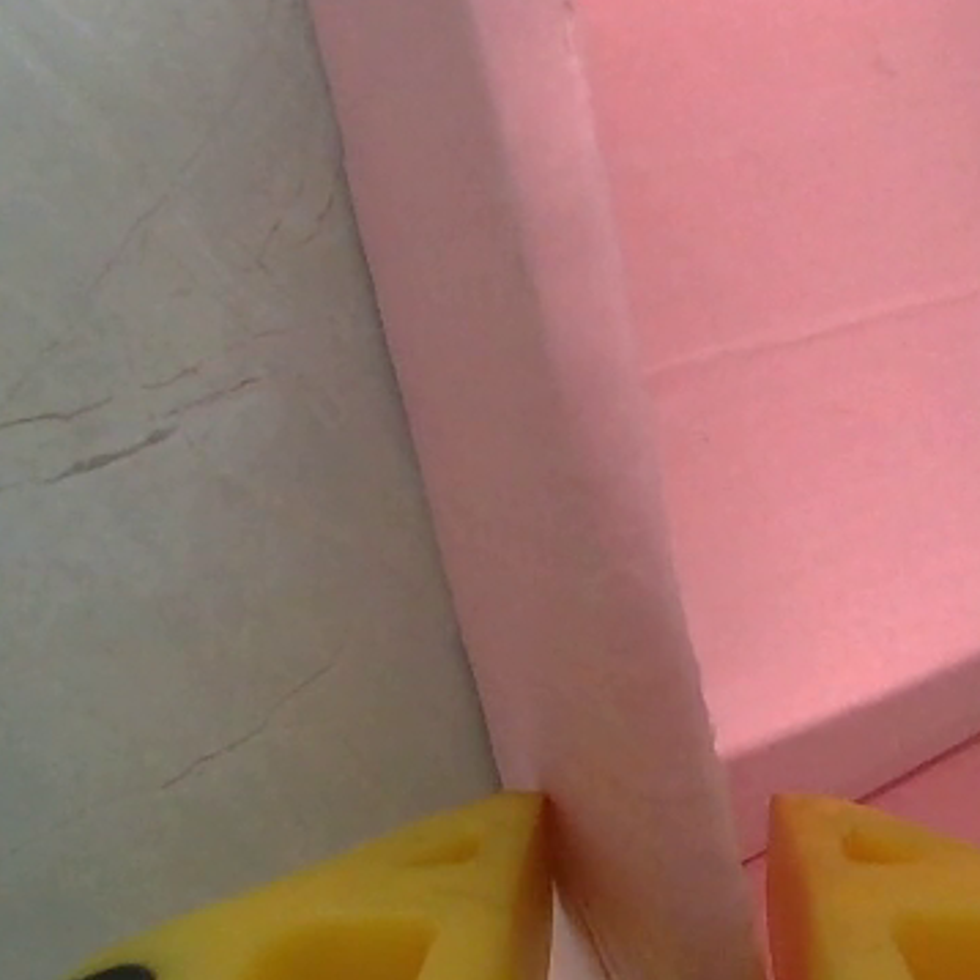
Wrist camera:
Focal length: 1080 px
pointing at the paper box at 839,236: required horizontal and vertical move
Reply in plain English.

The move is 2.2 cm to the right and 3.9 cm up.

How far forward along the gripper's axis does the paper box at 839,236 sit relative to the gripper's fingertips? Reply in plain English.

5.8 cm in the pointing direction.

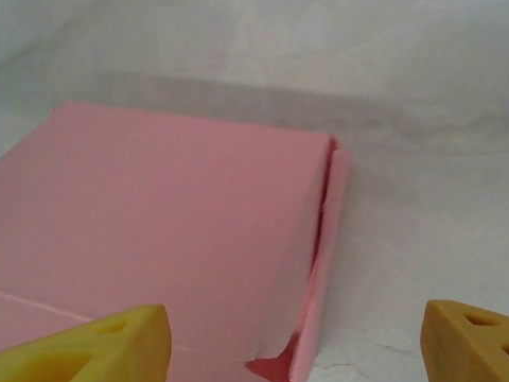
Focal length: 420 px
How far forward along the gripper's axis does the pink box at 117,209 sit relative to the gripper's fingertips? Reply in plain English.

6.9 cm in the pointing direction.

